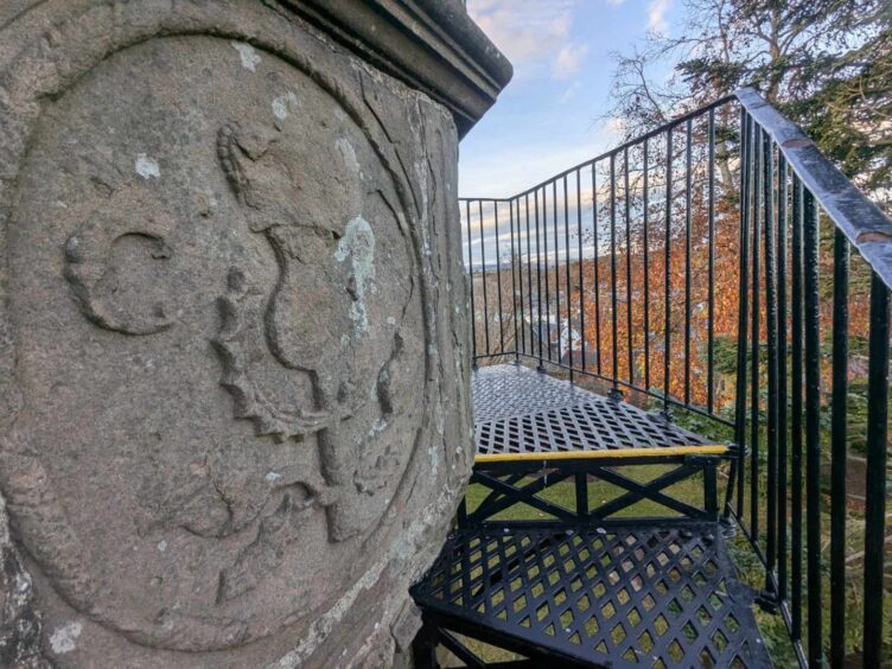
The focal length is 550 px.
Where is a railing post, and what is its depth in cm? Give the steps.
Position in the image: (814, 425)
Endpoints: (807, 190), (814, 663)
Size in pixels = sqrt((814 - 807)^2 + (663 - 190)^2) = 473 px
True size: about 87.1 cm
Depth = focal length * true size / size in pixels = 550 * 87.1 / 473 = 101.3 cm
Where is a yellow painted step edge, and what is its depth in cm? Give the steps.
Position in the image: (605, 453)
Endpoints: (475, 458), (728, 448)
Size in pixels = sqrt((728 - 475)^2 + (458 - 448)^2) = 253 px
True size: about 70.2 cm
Depth = focal length * true size / size in pixels = 550 * 70.2 / 253 = 152.6 cm
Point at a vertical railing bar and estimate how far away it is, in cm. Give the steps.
Position in the image: (797, 414)
Endpoints: (794, 172), (797, 638)
Size in pixels = sqrt((797 - 794)^2 + (638 - 172)^2) = 466 px
True size: about 90.2 cm
Depth = focal length * true size / size in pixels = 550 * 90.2 / 466 = 106.5 cm
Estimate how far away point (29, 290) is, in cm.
62.7
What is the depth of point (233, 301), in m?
0.788
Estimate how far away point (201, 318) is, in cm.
76.3
